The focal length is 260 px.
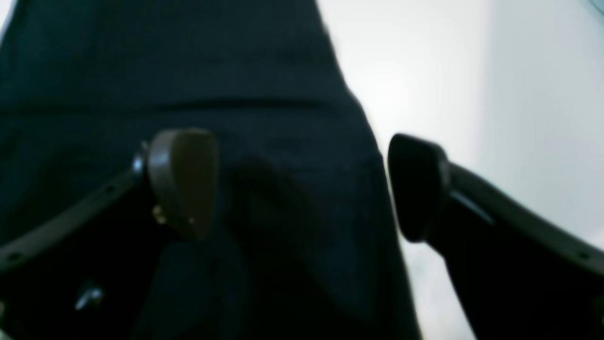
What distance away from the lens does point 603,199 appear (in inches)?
6.60

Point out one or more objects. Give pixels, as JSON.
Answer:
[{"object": "cloth", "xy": [260, 70]}]
